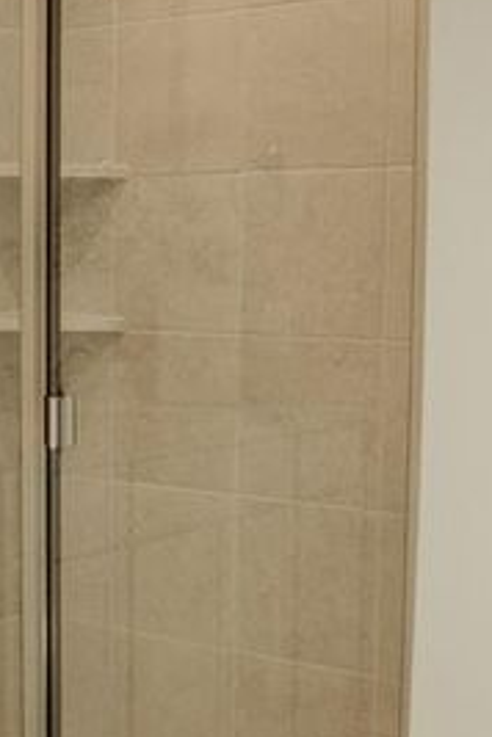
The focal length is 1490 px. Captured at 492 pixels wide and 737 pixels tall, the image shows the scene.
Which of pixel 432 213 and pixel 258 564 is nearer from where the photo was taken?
pixel 432 213

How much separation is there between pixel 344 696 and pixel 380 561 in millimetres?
287

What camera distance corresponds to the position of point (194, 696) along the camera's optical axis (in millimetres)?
2677

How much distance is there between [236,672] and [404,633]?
1.98 ft

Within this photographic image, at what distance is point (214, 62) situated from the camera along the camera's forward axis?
2537 millimetres

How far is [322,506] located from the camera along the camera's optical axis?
2505 millimetres

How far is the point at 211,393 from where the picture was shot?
256 cm

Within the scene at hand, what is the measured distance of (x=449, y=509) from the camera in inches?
69.8

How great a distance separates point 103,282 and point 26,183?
8.4 inches

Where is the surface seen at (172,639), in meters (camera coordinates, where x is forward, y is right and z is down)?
(2.64, -0.13, 0.48)

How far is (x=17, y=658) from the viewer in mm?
2447

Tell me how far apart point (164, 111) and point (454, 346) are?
0.96 meters

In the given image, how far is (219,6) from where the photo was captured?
253cm

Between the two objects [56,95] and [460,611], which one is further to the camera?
[56,95]

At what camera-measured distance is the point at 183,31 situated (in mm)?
2550

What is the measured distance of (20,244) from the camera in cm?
242

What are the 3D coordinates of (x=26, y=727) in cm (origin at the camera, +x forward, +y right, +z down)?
(243, -36, 60)

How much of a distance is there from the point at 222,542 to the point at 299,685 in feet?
0.93

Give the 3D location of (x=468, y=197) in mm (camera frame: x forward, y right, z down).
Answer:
(1735, 252, -194)

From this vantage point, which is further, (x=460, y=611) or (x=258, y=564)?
(x=258, y=564)

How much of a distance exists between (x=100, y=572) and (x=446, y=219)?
1036 millimetres
